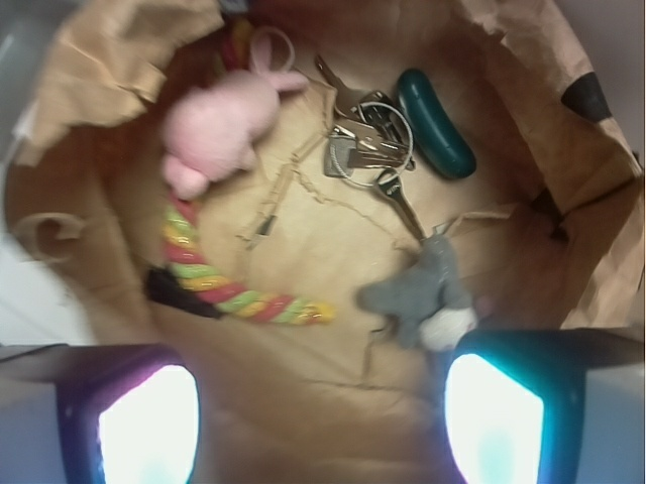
Say whether the gray animal at pixel 423,294 is located less than 0.1 metres from the camera that shot this. Answer yes or no.
No.
How far would I have to move to get from the paper bag at pixel 102,61 to the keys at pixel 365,141 in a straight line, in meters? Number only.
0.147
Is the keys at pixel 365,141 less than 0.46 metres from the camera? Answer yes or no.
Yes.
